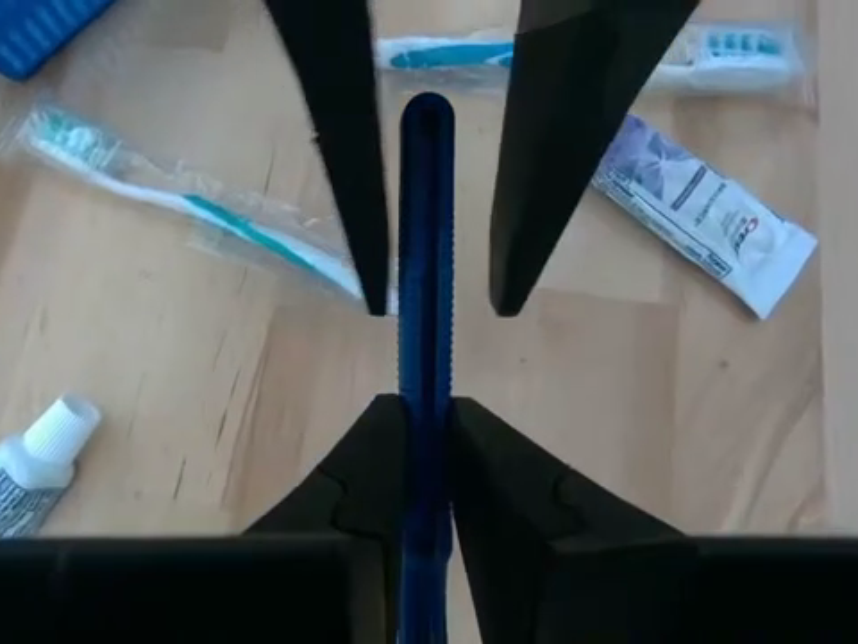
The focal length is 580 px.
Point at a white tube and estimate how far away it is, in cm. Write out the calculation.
Location: (689, 204)
Endpoints: (676, 245), (727, 178)
Size in pixels = sqrt((727 - 676)^2 + (245 - 178)^2) = 84 px
True size ≈ 3.0 cm
Distance = focal length * true size / size in pixels = 580 * 3.0 / 84 = 20.7 cm
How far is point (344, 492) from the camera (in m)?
0.069
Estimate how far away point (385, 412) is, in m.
0.098
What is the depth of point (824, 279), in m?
0.197
